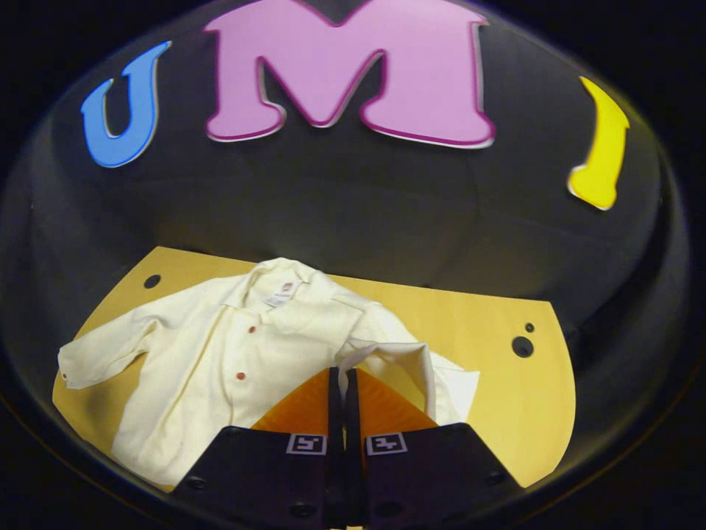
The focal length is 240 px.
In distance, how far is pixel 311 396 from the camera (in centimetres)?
9.8

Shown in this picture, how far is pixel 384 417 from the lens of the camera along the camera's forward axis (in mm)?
82

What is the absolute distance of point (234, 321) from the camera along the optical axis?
0.363 meters

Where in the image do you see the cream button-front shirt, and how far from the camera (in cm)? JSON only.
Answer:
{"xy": [233, 353], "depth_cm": 30.9}

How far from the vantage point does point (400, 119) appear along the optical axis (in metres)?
0.227

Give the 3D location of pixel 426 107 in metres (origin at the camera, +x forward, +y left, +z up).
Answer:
(0.208, -0.091, 0.209)

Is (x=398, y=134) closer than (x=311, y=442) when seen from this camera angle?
No

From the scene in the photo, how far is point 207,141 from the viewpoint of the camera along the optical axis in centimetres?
25.7

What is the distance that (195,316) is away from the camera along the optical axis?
0.365 m

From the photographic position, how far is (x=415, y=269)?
445 mm

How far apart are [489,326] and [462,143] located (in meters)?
0.374

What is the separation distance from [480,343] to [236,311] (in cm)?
45.3

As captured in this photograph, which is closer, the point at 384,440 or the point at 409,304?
the point at 384,440

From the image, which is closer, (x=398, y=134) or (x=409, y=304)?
(x=398, y=134)

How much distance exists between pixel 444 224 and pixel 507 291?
276mm

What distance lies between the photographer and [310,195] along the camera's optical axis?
13.30 inches

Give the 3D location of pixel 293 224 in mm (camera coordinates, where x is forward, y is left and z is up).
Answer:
(393, 103, 81)

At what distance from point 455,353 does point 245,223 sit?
46.2 centimetres
